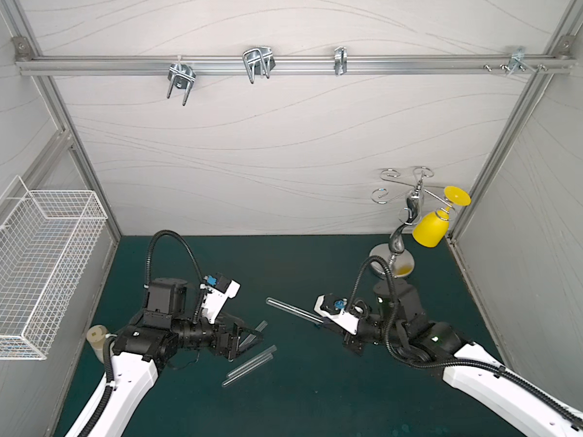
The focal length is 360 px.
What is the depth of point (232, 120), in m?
0.94
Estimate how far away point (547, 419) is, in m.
0.45
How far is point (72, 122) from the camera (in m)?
0.94
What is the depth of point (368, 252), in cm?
116.8
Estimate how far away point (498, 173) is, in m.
1.06
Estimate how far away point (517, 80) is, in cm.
89.0
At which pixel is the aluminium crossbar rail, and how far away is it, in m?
(468, 64), 0.819 m
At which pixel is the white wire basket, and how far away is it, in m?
(21, 270), 0.727 m
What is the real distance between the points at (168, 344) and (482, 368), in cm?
46.9
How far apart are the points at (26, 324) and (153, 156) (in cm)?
61.7
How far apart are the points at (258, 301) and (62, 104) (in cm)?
71.1
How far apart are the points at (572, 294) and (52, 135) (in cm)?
130.8
